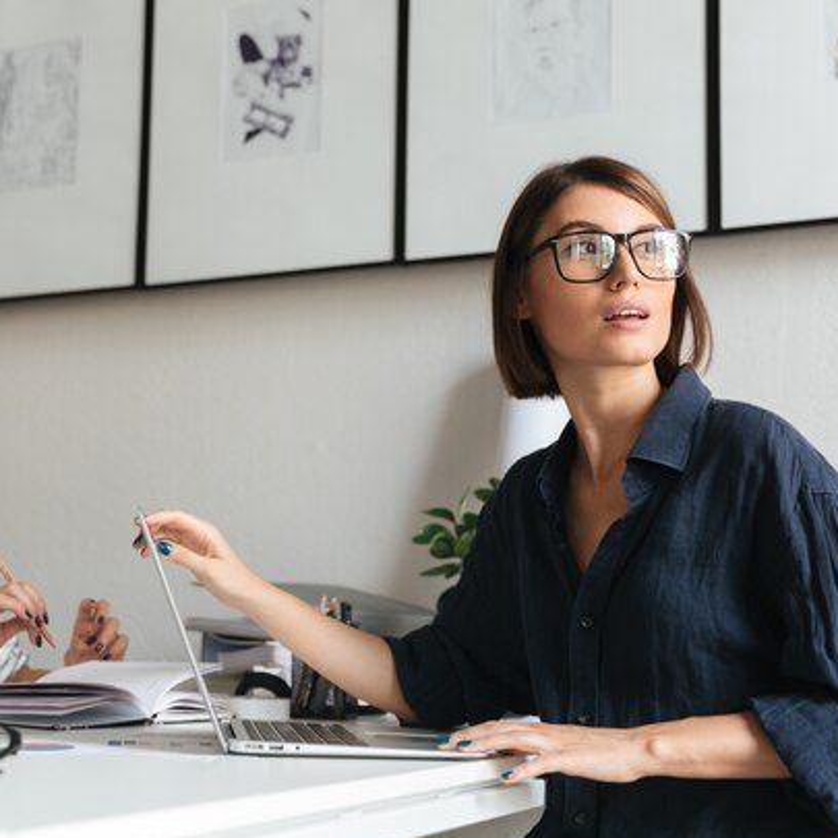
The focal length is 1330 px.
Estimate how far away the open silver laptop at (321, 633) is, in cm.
125.4
